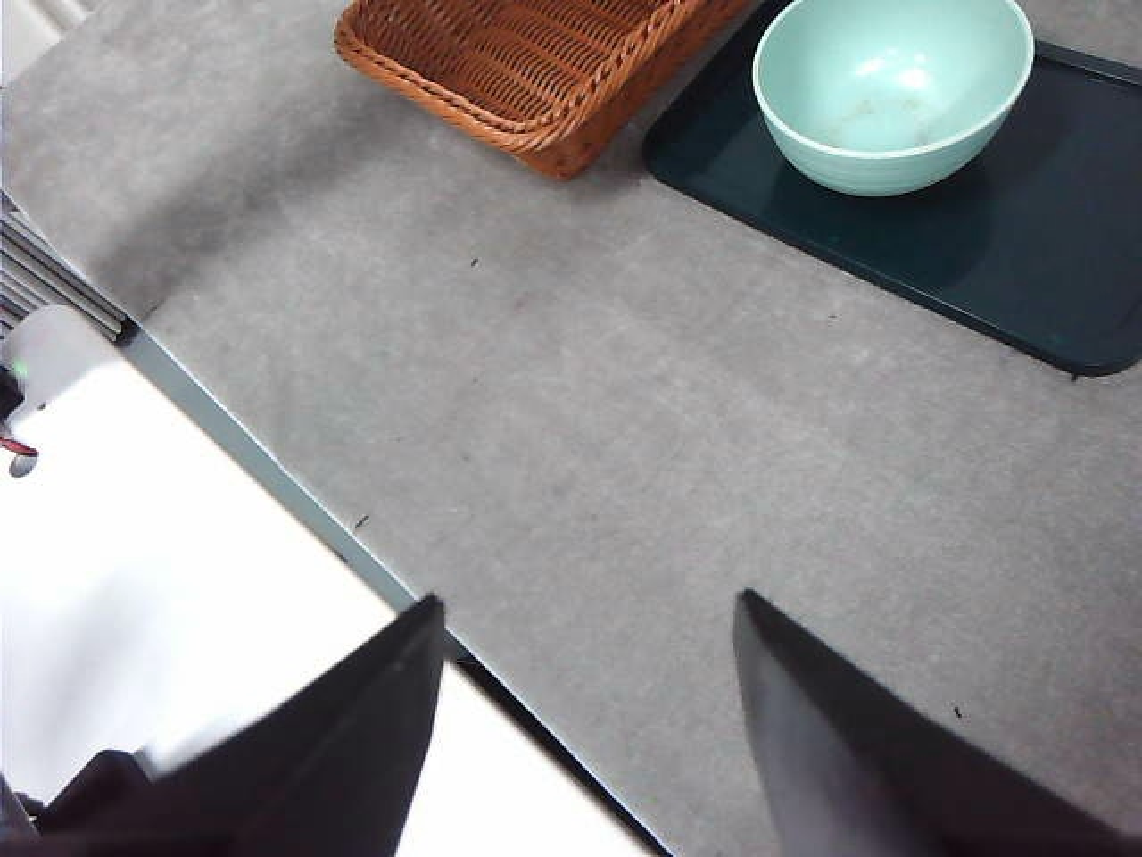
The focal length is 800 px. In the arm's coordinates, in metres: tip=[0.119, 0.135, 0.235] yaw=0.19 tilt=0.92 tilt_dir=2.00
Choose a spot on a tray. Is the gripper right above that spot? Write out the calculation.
Tray: at (1021, 249)
Spot straight below the gripper: (750, 775)
Gap right in the image ~ 0.143 m
Gap up in the image ~ 0.217 m
Image right, in the arm's axes = (cos(yaw), sin(yaw)) = (cos(0.19), sin(0.19)) = (0.982, 0.189)
Image up, in the arm's axes = (-sin(yaw), cos(yaw)) = (-0.189, 0.982)
Move = gap right * image right + gap up * image up = 0.143 * (0.982, 0.189) + 0.217 * (-0.189, 0.982) = (0.099, 0.240) m
New position = tip + move = (0.119, 0.135) + (0.099, 0.240) = (0.218, 0.375) m
Distance to move = sqrt(0.099**2 + 0.240**2) = 0.260 m
Lined up (within 0.02 m)? 0.260 >= 0.02, so no
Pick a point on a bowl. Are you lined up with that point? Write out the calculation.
Bowl: at (882, 93)
Spot straight below the gripper: (750, 775)
Gap right in the image ~ 0.100 m
Gap up in the image ~ 0.323 m
Image right, in the arm's axes = (cos(yaw), sin(yaw)) = (cos(0.19), sin(0.19)) = (0.982, 0.189)
Image up, in the arm's axes = (-sin(yaw), cos(yaw)) = (-0.189, 0.982)
Move = gap right * image right + gap up * image up = 0.100 * (0.982, 0.189) + 0.323 * (-0.189, 0.982) = (0.037, 0.336) m
New position = tip + move = (0.119, 0.135) + (0.037, 0.336) = (0.156, 0.471) m
Distance to move = sqrt(0.037**2 + 0.336**2) = 0.338 m
Lined up (within 0.02 m)? 0.338 >= 0.02, so no
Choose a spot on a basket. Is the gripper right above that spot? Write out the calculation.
Basket: at (537, 79)
Spot straight below the gripper: (750, 775)
Gap right in the image ~ -0.088 m
Gap up in the image ~ 0.386 m
Image right, in the arm's axes = (cos(yaw), sin(yaw)) = (cos(0.19), sin(0.19)) = (0.982, 0.189)
Image up, in the arm's axes = (-sin(yaw), cos(yaw)) = (-0.189, 0.982)
Move = gap right * image right + gap up * image up = -0.088 * (0.982, 0.189) + 0.386 * (-0.189, 0.982) = (-0.159, 0.362) m
New position = tip + move = (0.119, 0.135) + (-0.159, 0.362) = (-0.040, 0.497) m
Distance to move = sqrt((-0.159)**2 + 0.362**2) = 0.395 m
Lined up (within 0.02 m)? 0.395 >= 0.02, so no
